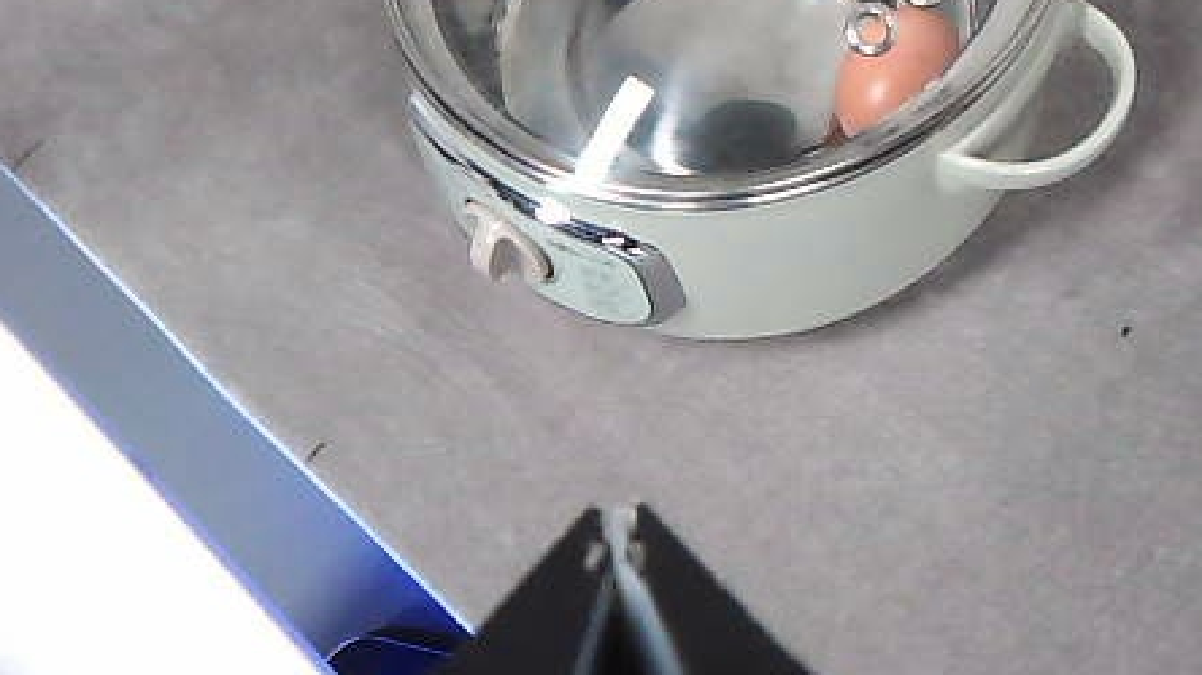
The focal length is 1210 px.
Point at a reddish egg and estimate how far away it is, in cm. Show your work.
Location: (876, 85)
Endpoints: (839, 113), (946, 18)
Apparent size = sqrt((946 - 839)**2 + (113 - 18)**2) = 143 px
Actual size ~ 5.4 cm
Distance = focal length * actual size / apparent size = 1210 * 5.4 / 143 = 45.7 cm
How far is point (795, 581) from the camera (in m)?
0.461
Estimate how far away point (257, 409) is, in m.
0.520
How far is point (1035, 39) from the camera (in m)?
0.383
